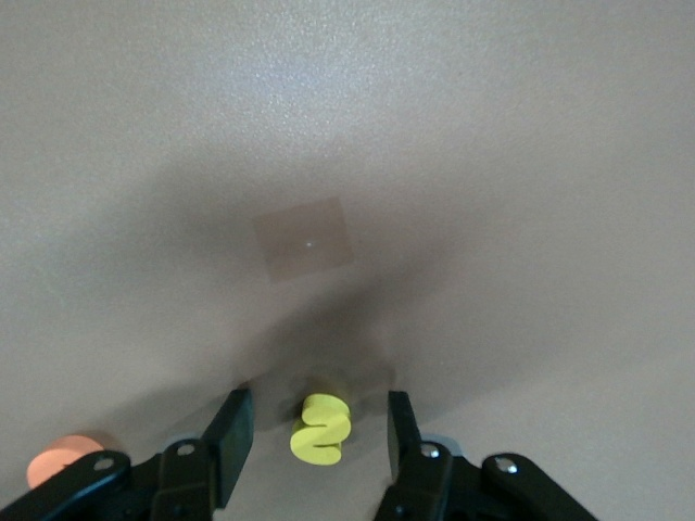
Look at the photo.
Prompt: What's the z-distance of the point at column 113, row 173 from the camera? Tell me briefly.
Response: Its depth is about 13.4 centimeters.

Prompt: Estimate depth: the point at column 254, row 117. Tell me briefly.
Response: Its depth is about 13.2 centimeters.

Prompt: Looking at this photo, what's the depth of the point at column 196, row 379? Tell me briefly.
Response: The camera is 15.3 centimeters from the point at column 196, row 379.

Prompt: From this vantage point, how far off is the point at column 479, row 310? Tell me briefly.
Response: The point at column 479, row 310 sits about 15.2 centimeters away.

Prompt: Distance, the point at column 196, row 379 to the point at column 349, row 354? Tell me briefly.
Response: Around 5.7 centimeters.

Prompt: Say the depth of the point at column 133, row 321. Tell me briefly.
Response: I'd estimate 14.7 centimeters.

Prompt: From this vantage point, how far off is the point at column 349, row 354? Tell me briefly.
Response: Approximately 15.4 centimeters.

